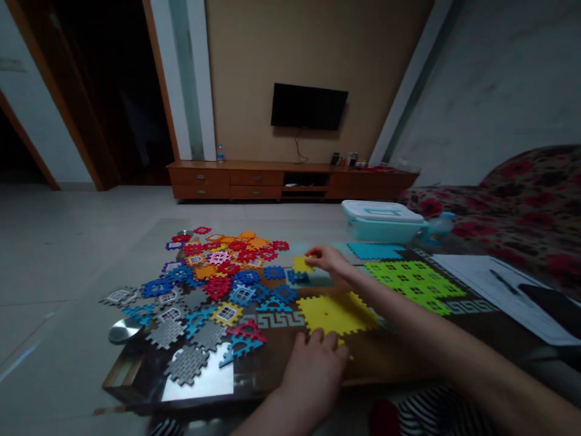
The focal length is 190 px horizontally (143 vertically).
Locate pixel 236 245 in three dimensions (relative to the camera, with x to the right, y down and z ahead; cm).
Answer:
(-17.1, 11.3, 59.3)

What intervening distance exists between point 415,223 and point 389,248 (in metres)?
0.14

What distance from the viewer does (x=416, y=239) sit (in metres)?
0.76

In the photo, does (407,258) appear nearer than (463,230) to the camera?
Yes

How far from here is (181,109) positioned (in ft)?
5.05

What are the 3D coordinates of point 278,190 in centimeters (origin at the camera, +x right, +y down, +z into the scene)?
(-13.4, -37.9, 196.5)

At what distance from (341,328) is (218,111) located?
84.90 inches

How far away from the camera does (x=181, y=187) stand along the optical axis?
1683mm

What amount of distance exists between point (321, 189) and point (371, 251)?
1.50m

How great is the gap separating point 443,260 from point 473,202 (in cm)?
101.6

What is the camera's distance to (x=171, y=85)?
140.0 cm

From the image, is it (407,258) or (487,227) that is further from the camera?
(487,227)

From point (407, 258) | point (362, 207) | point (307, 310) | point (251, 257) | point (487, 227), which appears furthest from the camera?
point (487, 227)

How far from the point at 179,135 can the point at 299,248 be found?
74.25 inches

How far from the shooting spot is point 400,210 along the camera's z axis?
2.509 feet

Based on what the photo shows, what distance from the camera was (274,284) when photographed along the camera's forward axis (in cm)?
46.9

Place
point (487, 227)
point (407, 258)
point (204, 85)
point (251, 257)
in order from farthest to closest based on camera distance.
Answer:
point (204, 85), point (487, 227), point (407, 258), point (251, 257)

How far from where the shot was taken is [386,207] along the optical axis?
30.51 inches

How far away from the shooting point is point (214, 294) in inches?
15.88

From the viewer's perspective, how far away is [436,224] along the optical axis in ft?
2.26

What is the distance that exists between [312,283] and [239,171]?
161.8 centimetres

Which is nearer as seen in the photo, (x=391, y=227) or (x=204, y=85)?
(x=391, y=227)

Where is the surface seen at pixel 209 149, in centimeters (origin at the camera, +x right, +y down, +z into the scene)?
(-81.3, -91.0, 182.6)
